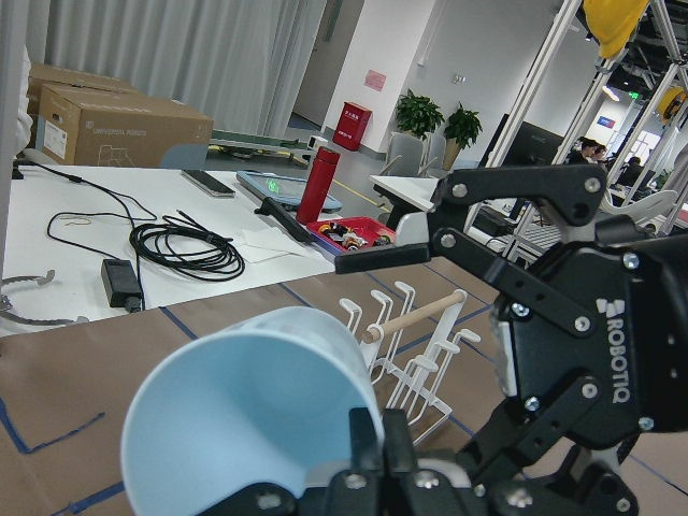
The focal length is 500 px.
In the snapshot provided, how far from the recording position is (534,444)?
0.187 meters

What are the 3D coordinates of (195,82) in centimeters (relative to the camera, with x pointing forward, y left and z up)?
(385.8, 117.3, 137.7)

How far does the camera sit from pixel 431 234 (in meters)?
0.188

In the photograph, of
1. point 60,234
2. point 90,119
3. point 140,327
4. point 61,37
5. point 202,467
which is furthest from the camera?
point 61,37

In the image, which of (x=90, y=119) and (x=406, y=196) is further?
(x=90, y=119)

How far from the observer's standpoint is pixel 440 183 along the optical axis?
188 millimetres

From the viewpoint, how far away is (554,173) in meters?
0.184

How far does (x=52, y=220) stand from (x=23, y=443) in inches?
24.59

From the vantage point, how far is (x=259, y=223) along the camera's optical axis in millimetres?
1313

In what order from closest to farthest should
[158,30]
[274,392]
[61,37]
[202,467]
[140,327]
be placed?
[202,467] < [274,392] < [140,327] < [61,37] < [158,30]

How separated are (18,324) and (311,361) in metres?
0.638

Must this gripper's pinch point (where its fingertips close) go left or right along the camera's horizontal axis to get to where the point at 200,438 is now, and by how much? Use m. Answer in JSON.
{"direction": "left", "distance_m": 0.065}

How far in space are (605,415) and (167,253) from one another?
0.938 meters

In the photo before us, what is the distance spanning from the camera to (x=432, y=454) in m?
0.197

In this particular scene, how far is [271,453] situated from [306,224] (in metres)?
1.241

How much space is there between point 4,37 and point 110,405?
35.9cm

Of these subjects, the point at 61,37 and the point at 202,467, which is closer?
the point at 202,467

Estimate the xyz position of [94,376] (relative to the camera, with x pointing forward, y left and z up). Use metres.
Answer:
(0.555, 0.282, -0.130)

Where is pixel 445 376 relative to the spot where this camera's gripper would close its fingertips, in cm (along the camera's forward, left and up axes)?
(66.1, -15.0, -13.5)

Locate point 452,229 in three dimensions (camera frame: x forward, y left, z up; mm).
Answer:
(184, -39, 11)

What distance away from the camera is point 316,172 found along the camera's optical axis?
53.98 inches

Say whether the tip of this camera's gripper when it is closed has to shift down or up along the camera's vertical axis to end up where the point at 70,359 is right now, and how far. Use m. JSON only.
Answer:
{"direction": "down", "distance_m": 0.055}

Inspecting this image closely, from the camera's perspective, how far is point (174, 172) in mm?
1422

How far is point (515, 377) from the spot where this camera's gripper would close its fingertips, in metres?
0.061

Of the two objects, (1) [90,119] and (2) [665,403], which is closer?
(2) [665,403]

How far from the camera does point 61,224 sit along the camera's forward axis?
96.5 cm

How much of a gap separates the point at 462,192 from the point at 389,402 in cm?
55.5
